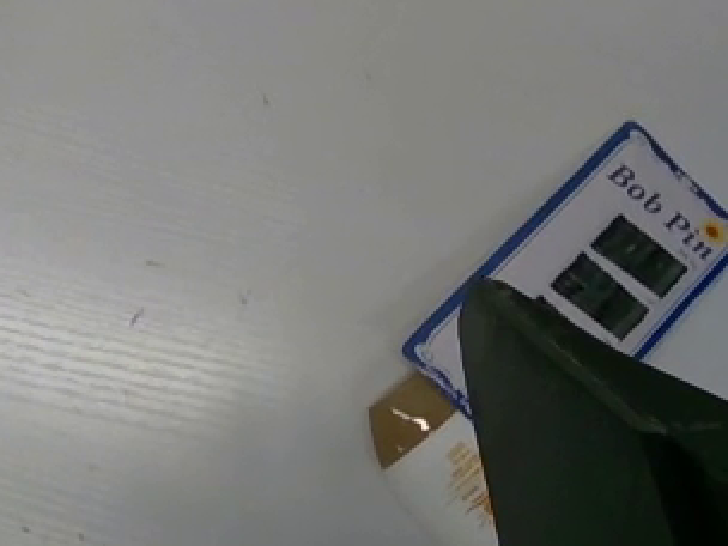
Checking: how far is the spot at column 719, row 449 from my camera right now (inches)? Number only.
3
Estimate the distance between the camera and the spot at column 307, row 46. Report lengths in inches. Number only.
18
How far does the camera sit from the spot at column 49, row 288 (inches)? Number only.
17
In the actual world, the spot at column 719, row 449 is how far from the spot at column 87, row 101 (inches)? Number only.
16
Report the depth value at the spot at column 231, row 540. Report lengths in inches. Number only.
16
What depth would a depth sensor at the camera report for the spot at column 82, row 108 (inches)? Number only.
17
